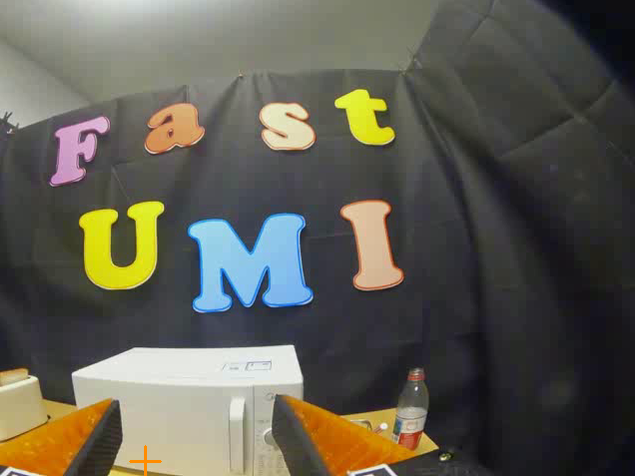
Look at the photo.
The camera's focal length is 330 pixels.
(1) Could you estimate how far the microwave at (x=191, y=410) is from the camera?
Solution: The depth is 15.7 in.
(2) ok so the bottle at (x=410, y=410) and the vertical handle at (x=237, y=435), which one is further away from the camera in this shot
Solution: the bottle
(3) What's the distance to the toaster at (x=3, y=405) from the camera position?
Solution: 14.4 in or so.
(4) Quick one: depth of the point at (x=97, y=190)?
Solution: Roughly 36.7 in from the viewpoint.
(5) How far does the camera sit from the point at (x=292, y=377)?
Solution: About 17.6 in.
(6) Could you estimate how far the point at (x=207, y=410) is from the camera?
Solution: I'd estimate 15.8 in.
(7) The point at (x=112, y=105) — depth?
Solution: The depth is 41.9 in.
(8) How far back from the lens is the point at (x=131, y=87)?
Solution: Looks like 83.1 in.
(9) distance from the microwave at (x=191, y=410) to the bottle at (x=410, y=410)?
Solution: The distance is about 14.4 in.
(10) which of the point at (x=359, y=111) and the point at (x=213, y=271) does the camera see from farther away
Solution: The point at (x=359, y=111), by depth.
